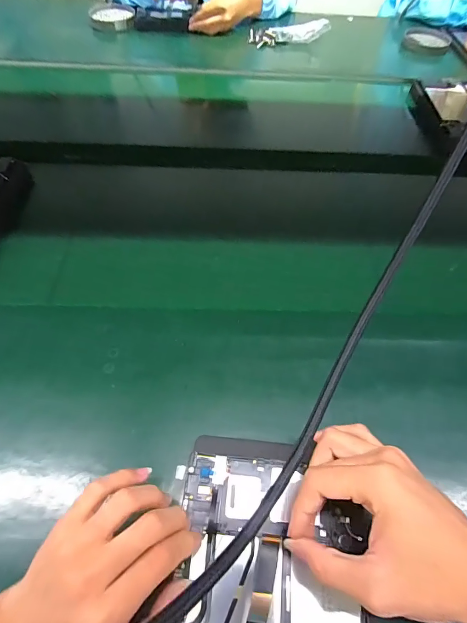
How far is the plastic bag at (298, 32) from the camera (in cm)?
85.6
